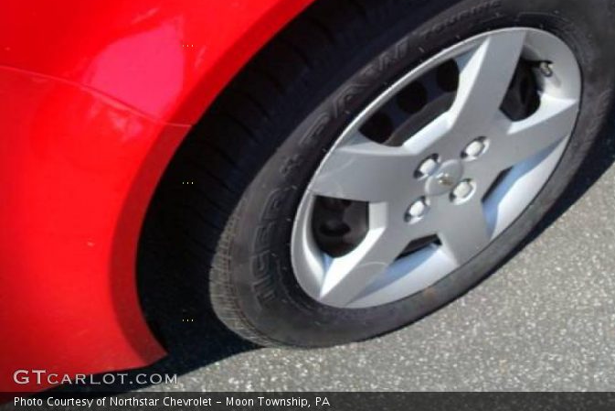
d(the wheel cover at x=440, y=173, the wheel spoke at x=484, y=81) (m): 0.13
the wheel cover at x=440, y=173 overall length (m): 0.42
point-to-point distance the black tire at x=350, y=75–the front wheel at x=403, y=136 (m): 0.16
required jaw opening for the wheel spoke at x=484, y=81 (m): 0.07
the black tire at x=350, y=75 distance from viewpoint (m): 1.37
